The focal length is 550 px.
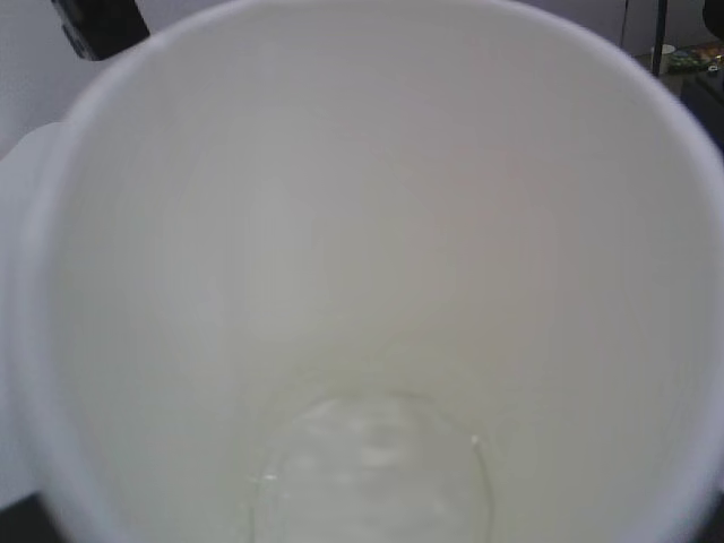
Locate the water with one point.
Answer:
[373,475]

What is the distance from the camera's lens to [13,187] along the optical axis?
20.33 inches

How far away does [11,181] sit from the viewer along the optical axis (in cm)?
52.4
